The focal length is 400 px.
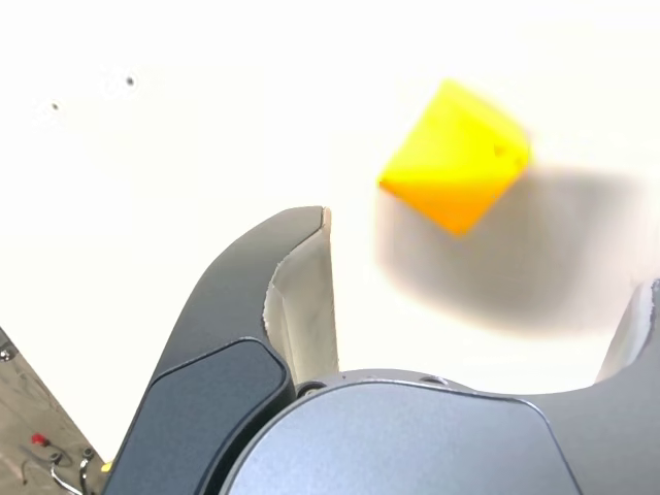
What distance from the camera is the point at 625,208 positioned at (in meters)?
0.169

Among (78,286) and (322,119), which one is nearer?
(322,119)

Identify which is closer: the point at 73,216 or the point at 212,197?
the point at 212,197

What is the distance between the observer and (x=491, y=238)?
193 millimetres

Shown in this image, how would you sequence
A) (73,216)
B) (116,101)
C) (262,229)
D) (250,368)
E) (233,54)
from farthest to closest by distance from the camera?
(73,216) > (116,101) > (233,54) > (262,229) > (250,368)

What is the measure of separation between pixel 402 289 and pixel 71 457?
2.411 metres

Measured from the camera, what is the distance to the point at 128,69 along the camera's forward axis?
0.203 metres

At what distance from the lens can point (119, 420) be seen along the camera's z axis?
39.9 centimetres

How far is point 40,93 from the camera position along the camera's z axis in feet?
0.747

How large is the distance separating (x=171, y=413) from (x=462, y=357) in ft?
0.671

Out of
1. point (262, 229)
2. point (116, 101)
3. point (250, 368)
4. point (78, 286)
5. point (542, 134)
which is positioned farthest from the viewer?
point (78, 286)

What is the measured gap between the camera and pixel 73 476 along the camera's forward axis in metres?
2.059

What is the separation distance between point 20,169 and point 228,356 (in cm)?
27.7

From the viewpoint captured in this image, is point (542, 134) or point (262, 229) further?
point (542, 134)

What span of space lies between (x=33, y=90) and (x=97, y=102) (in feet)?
0.145

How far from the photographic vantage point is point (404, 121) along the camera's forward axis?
17.7 cm

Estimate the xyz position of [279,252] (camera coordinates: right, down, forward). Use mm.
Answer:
(-11, 1, 94)

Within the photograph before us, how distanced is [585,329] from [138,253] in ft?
0.884

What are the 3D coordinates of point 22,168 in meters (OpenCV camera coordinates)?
(-0.201, -0.052, 0.263)

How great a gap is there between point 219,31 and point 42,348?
347 mm

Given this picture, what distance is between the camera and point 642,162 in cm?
15.8

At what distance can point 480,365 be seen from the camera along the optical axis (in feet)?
0.771

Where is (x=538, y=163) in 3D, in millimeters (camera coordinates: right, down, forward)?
(90, -36, 170)
